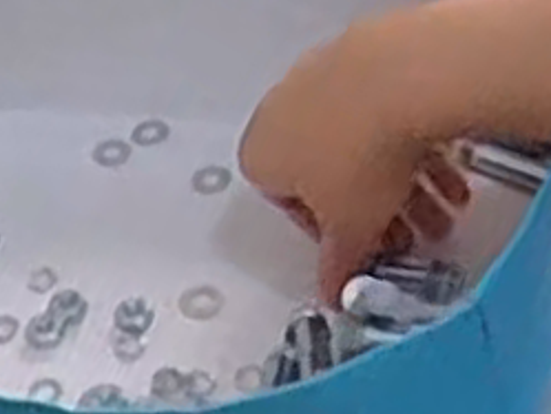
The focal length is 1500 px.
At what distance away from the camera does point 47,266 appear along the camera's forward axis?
606 millimetres

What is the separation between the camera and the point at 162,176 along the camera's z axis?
644 mm

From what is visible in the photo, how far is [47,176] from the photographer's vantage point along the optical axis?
2.121 ft

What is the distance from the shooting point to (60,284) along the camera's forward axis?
0.597 meters

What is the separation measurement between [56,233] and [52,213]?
0.044 ft

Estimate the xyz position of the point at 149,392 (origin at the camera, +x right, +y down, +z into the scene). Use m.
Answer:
(-0.046, 0.068, 0.553)

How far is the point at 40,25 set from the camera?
65.7 centimetres

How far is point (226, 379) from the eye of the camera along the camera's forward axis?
55.2cm

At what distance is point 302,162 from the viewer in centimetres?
51.8

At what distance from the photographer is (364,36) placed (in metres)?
0.483

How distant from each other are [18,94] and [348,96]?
0.741 ft

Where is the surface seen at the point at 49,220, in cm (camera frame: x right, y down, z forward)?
(-9.3, 0.5, 62.7)

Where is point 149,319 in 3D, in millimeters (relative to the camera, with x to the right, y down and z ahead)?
(-48, 43, 577)

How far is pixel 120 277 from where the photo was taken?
596 millimetres
